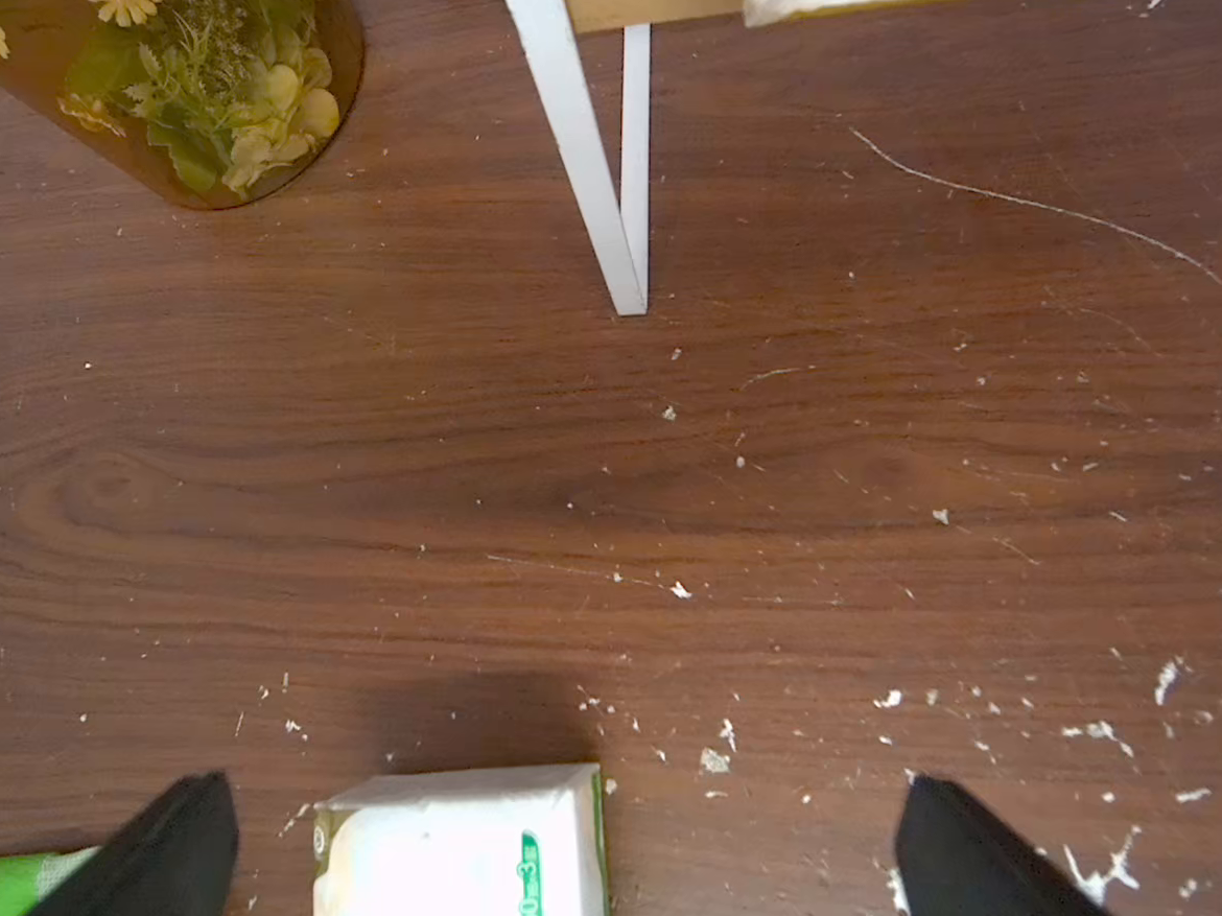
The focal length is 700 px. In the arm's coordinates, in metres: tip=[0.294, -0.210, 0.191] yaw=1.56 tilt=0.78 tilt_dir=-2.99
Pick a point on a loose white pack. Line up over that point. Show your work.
Loose white pack: at (462, 872)
Spot straight below the gripper: (625, 678)
Offset right in the image ≈ -0.047 m
Offset up in the image ≈ -0.047 m
Image right, in the arm's axes = (cos(yaw), sin(yaw)) = (cos(1.56), sin(1.56)) = (0.011, 1.000)
Image up, in the arm's axes = (-sin(yaw), cos(yaw)) = (-1.000, 0.011)
Move = offset right · image right + offset up · image up = -0.047 · (0.011, 1.000) + (-0.047) · (-1.000, 0.011) = (0.046, -0.048) m
Goal = tip + move = (0.294, -0.210) + (0.046, -0.048) = (0.340, -0.258) m
Length of the move = √(0.046² + (-0.048)²) = 0.066 m
Lined up to begin with (within 0.02 m)? 0.066 ≥ 0.02, so no
